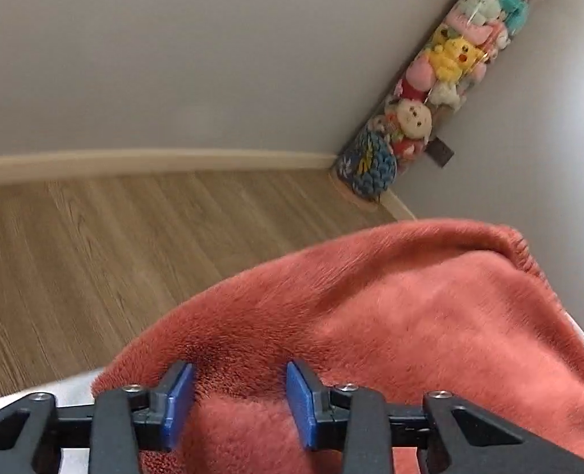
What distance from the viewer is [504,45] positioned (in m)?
1.384

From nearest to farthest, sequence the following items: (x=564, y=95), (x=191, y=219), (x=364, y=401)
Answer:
(x=364, y=401), (x=191, y=219), (x=564, y=95)

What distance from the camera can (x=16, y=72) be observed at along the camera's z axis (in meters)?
0.704

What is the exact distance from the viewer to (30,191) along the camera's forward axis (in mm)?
866

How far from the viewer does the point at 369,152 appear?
169.3cm

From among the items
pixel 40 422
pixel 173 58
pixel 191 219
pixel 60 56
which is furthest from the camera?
pixel 191 219

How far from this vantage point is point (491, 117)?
5.141 feet

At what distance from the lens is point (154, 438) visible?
0.299ft

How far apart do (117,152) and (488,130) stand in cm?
138.6

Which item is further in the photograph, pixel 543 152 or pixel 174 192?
pixel 543 152

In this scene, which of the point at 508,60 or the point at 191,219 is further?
the point at 508,60

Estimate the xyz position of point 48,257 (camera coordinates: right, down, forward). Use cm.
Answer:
(-49.8, 3.6, 78.0)

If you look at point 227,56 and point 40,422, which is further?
point 227,56

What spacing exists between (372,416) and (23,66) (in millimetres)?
926

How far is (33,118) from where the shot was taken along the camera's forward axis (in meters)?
0.816

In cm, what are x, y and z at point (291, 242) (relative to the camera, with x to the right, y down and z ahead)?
(-0.1, 1.6, 129.2)

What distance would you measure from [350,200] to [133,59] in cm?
107.4

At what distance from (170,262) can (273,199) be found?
53.0 centimetres

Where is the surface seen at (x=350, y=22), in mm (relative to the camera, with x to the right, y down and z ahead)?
(200, -683, 1237)

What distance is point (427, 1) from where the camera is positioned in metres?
1.347

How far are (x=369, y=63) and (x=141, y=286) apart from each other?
1.111 metres

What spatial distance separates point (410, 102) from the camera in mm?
1575

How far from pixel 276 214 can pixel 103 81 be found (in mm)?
677
